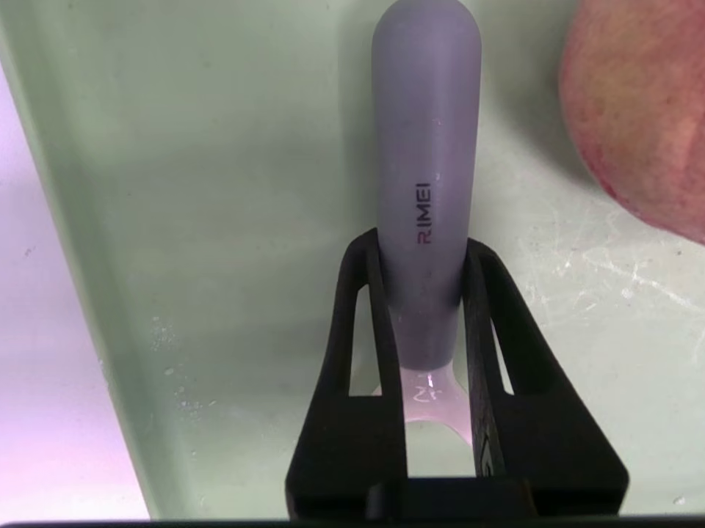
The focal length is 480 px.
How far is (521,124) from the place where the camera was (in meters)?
0.118

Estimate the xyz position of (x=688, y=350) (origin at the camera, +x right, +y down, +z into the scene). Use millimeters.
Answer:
(99, 25, 132)

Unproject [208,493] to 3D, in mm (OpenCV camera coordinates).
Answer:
(-45, 73, 151)

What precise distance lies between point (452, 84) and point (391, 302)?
6.5 centimetres

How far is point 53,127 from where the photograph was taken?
0.412ft

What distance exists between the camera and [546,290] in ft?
0.424

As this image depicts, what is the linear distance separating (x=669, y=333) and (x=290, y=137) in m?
0.120

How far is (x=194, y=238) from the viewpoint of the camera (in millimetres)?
131

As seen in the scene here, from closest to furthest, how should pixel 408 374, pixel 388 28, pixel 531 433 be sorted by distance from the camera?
pixel 531 433 → pixel 388 28 → pixel 408 374

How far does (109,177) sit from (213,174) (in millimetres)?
27

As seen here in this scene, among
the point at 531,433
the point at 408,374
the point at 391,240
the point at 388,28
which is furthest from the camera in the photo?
the point at 408,374

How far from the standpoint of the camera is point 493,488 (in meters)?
0.070

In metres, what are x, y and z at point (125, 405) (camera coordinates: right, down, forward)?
(-0.068, 0.043, 0.146)

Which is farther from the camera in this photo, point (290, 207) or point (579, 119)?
point (290, 207)

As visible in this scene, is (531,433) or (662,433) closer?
(531,433)

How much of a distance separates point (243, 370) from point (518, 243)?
86 millimetres

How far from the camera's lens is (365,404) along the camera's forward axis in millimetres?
98

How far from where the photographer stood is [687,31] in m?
0.063

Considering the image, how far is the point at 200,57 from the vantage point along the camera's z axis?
0.390 ft

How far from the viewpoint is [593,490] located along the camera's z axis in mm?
77

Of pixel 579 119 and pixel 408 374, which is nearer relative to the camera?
pixel 579 119

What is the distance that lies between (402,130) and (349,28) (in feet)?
0.090

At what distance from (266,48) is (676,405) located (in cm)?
15.5
